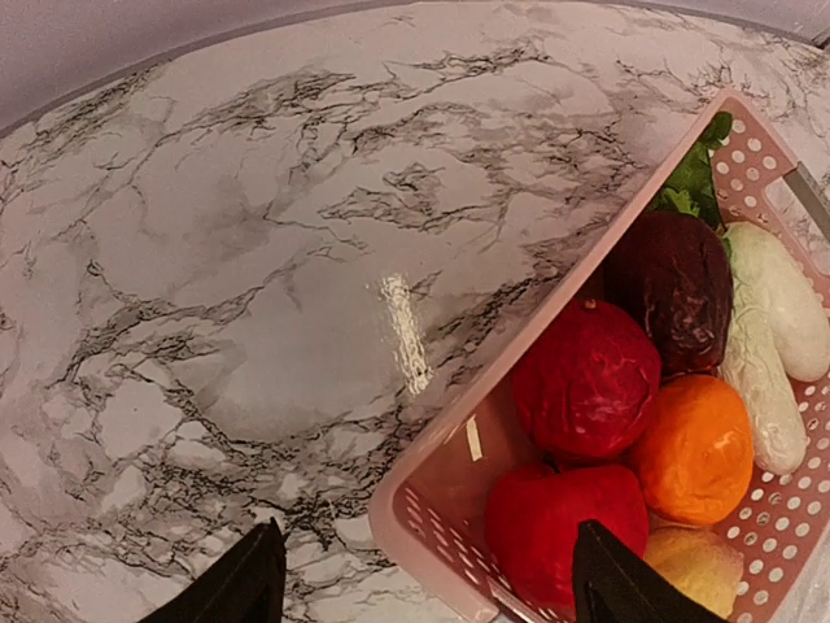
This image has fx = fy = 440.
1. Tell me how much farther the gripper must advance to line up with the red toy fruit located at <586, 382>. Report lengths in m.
It's 0.073 m.
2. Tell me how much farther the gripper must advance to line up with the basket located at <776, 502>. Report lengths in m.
It's 0.065 m.
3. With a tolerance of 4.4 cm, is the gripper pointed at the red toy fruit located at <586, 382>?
no
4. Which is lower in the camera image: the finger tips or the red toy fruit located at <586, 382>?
In the camera image, the finger tips appear lower than the red toy fruit located at <586, 382>.
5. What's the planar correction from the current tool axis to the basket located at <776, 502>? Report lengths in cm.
It's 21.3 cm to the right and 9.3 cm down in the gripper's frame.
